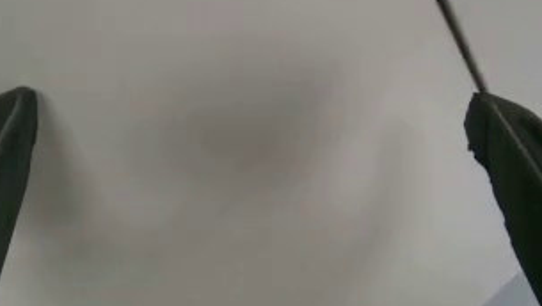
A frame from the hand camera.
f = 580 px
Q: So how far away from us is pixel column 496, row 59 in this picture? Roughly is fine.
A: 18 centimeters.
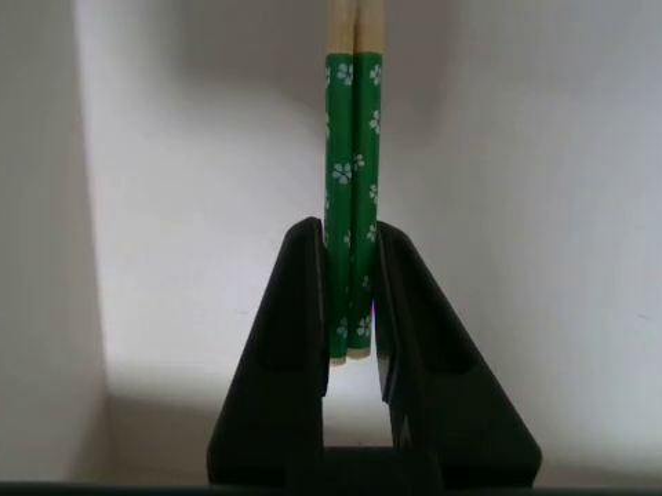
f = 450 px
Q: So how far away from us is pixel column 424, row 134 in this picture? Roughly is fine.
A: 17 centimeters.
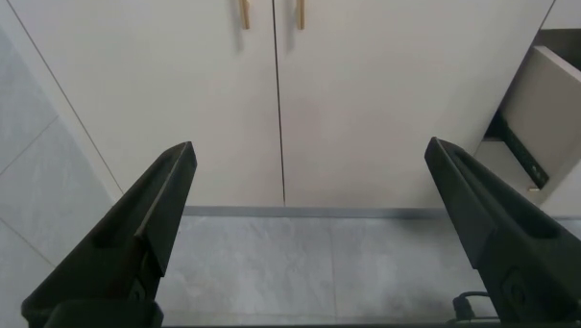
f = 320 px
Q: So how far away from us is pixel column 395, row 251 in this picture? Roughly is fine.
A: 78 centimeters.
